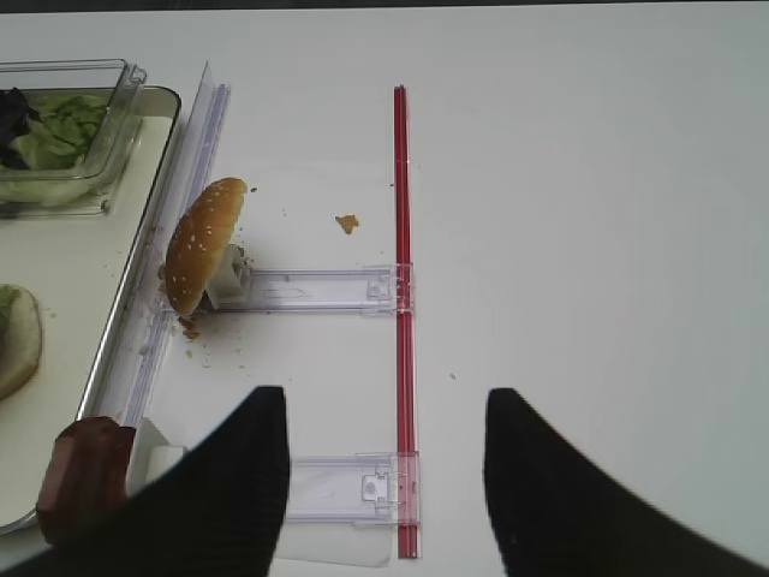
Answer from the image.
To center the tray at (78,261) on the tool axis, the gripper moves 9 inches to the left and 3 inches down.
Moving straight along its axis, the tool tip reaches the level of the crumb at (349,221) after 13 inches.
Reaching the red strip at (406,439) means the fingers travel 0 inches to the right, 6 inches down and 7 inches forward.
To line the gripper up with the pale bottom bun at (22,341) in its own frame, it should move 9 inches to the left and 4 inches down.
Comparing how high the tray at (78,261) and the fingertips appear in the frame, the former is higher.
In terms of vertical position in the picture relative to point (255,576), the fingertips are further up.
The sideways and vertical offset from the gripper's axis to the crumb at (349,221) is 1 inch to the left and 2 inches down.
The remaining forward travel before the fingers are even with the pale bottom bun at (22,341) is 9 inches.
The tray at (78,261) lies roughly 15 inches from the fingertips.
